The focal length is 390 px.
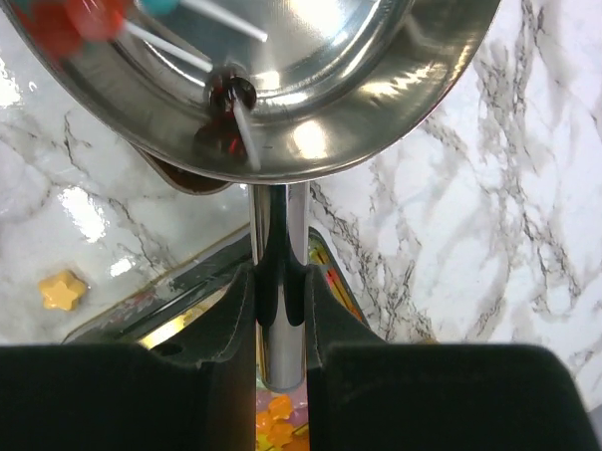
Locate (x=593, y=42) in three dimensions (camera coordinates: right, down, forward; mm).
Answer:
(219, -138, 290)

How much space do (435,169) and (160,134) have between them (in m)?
0.225

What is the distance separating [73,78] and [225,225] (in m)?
0.162

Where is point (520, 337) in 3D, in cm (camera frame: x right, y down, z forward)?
(20.7, 10.5, 36.6)

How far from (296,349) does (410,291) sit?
0.616 ft

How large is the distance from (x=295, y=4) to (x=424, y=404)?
11.8 centimetres

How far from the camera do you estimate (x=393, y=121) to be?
11.4 centimetres

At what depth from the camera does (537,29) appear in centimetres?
27.2

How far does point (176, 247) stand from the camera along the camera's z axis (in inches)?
9.54

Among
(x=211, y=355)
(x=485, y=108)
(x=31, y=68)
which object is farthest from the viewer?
(x=485, y=108)

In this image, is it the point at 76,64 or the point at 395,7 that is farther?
the point at 395,7

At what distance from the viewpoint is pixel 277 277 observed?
5.09 inches

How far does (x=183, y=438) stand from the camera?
0.180ft

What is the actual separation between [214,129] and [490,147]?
0.247m

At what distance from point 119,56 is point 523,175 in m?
0.304

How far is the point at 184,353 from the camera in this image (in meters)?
0.071

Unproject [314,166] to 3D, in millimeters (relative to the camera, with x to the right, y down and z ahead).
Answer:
(4, -16, 110)

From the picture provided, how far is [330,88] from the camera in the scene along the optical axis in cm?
12.1

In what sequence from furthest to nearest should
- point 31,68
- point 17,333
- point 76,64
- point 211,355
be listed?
1. point 17,333
2. point 31,68
3. point 76,64
4. point 211,355

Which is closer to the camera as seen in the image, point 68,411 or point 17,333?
point 68,411

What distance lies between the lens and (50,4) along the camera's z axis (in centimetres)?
8.8

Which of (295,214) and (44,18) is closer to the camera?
(44,18)

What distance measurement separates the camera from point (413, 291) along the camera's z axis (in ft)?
1.015
